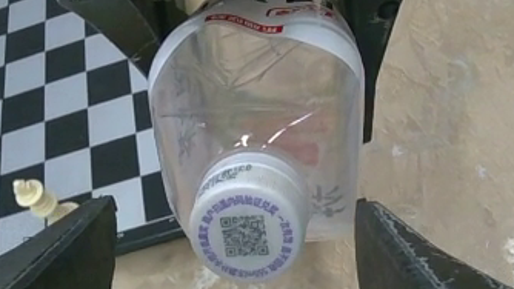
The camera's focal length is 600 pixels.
> Estimate the camera-relative 3D coordinates of the white pawn. Units: millimetres. Axes: x right, y down, z forward.
-138, 47, 354
> Taking the point where the gripper's fingers meet when closed as the origin, give the x, y, z location of the bottle in millimetres along the camera axes, x right, y down, z forward.
4, -36, 40
